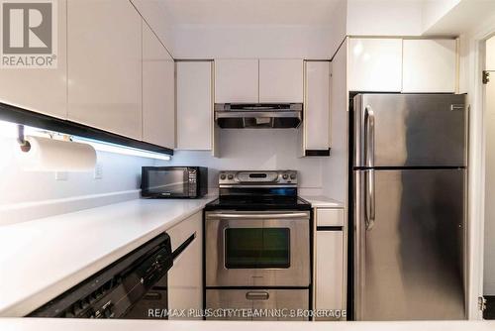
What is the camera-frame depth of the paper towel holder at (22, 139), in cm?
88.0
